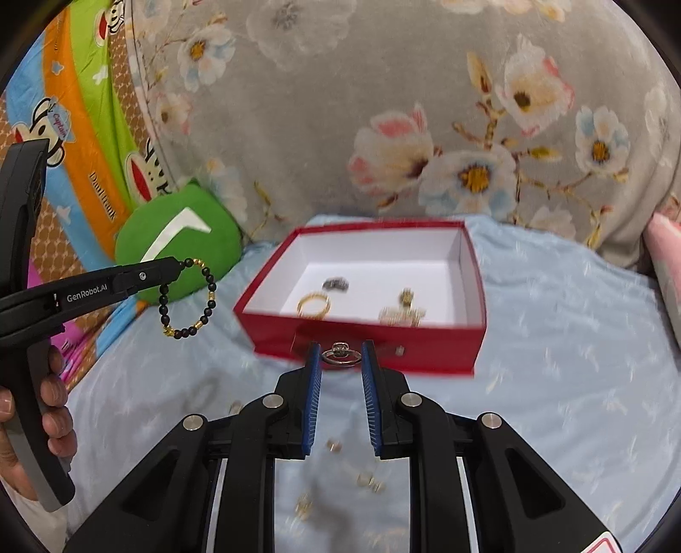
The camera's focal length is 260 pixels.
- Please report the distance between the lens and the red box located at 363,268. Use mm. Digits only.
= 516
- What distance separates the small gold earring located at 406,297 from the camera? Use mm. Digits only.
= 416
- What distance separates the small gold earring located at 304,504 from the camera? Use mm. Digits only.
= 195
